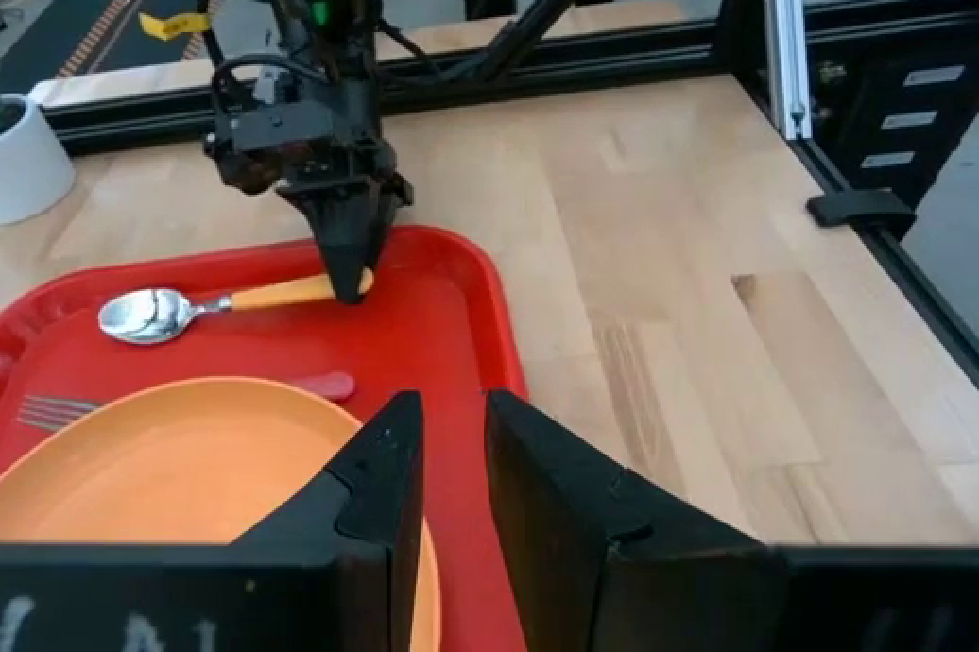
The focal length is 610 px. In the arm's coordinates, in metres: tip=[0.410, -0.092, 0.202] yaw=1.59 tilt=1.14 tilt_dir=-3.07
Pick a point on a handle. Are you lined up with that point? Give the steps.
Handle: pixel (293, 288)
Where the gripper would land if it went straight down: below the image
Offset right in the image ≈ -0.104 m
Offset up in the image ≈ 0.246 m
Image right, in the arm's axes = (cos(yaw), sin(yaw)) = (cos(1.59), sin(1.59)) = (-0.019, 1.000)
Image up, in the arm's axes = (-sin(yaw), cos(yaw)) = (-1.000, -0.019)
Move = offset right × image right + offset up × image up = -0.104 × (-0.019, 1.000) + 0.246 × (-1.000, -0.019) = (-0.244, -0.109) m
Goal = tip + move = (0.410, -0.092) + (-0.244, -0.109) = (0.166, -0.201) m
Length of the move = √((-0.244)² + (-0.109)²) = 0.267 m
Lined up (within 0.02 m)? 0.267 ≥ 0.02, so no
